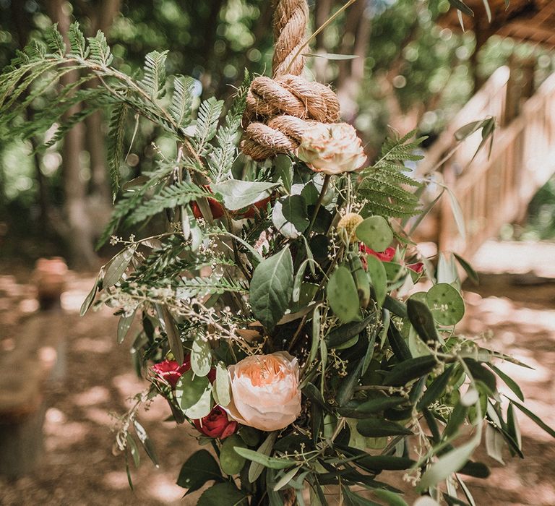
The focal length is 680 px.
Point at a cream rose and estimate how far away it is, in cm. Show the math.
Pixel: (265, 391)
Endpoints: (254, 427), (277, 351)
Apparent span = sqrt((277 - 254)**2 + (427 - 351)**2) = 79 px
True span ~ 7.6 cm
Distance from the camera = focal length * true span / apparent span = 680 * 7.6 / 79 = 65.4 cm
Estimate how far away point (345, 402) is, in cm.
63.4
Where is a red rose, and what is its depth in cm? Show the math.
Pixel: (178, 370)
Endpoints: (152, 369), (215, 373)
Apparent span = sqrt((215 - 152)**2 + (373 - 369)**2) = 63 px
True span ~ 6.6 cm
Distance from the camera = focal length * true span / apparent span = 680 * 6.6 / 63 = 71.2 cm
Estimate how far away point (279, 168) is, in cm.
67.3
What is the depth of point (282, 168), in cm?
67.2
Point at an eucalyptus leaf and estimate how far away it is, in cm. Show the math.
Pixel: (242, 192)
Endpoints: (214, 193), (278, 185)
Apparent span = sqrt((278 - 214)**2 + (193 - 185)**2) = 64 px
True span ~ 6.0 cm
Distance from the camera = focal length * true span / apparent span = 680 * 6.0 / 64 = 63.8 cm
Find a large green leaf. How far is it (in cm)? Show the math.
Pixel: (272, 288)
Endpoints: (264, 325), (284, 248)
Apparent span = sqrt((284 - 264)**2 + (325 - 248)**2) = 80 px
True span ~ 7.2 cm
Distance from the camera = focal length * true span / apparent span = 680 * 7.2 / 80 = 61.2 cm
